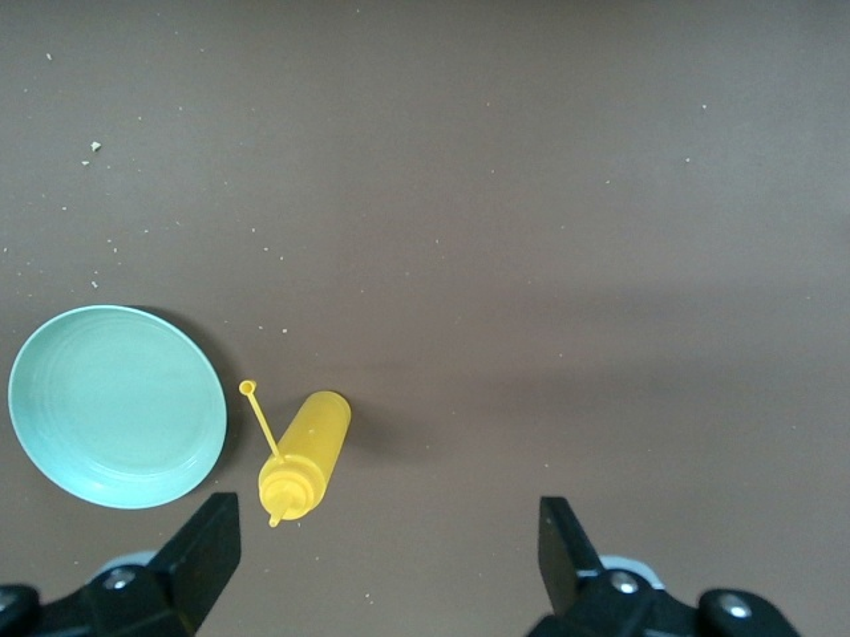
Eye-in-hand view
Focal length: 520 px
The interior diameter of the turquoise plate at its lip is 18.7cm.
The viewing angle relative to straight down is 11°.
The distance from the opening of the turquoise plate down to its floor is 2.0cm.
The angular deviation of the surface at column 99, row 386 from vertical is 87°.
